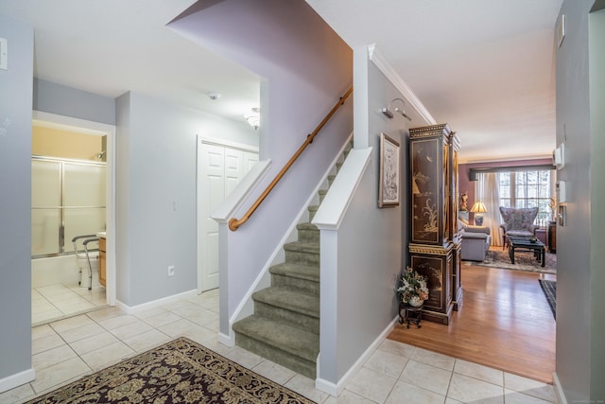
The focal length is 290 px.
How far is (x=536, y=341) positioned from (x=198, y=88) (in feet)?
13.4

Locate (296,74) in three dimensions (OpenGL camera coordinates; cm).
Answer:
(-7, 144, -323)

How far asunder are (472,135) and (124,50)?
5487 mm

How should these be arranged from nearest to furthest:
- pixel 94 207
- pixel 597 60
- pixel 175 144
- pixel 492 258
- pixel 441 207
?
pixel 597 60, pixel 441 207, pixel 175 144, pixel 94 207, pixel 492 258

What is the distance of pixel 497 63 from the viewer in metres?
2.47

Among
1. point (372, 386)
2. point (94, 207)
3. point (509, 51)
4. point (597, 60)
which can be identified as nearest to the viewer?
point (597, 60)

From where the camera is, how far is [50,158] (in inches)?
181

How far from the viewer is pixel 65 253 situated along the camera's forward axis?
4.64m

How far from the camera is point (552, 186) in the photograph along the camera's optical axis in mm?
7648

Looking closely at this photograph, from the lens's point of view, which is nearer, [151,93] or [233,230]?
[233,230]

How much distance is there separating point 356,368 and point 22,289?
2.39m

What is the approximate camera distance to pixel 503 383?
196 centimetres

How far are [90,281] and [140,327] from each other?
6.42ft

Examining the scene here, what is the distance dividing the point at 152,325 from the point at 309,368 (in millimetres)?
1758

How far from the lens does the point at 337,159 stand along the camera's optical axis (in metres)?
4.00

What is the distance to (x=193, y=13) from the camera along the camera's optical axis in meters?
2.18

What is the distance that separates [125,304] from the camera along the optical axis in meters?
3.22

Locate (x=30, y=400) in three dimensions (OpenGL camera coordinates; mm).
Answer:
(-1701, -1243, -1795)

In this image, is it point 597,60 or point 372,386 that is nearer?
point 597,60

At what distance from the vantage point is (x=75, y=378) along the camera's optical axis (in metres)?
2.01

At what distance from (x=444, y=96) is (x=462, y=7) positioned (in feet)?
5.32

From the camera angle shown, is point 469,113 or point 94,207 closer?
point 469,113

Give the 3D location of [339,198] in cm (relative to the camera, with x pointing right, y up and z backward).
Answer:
(25, 3, -194)
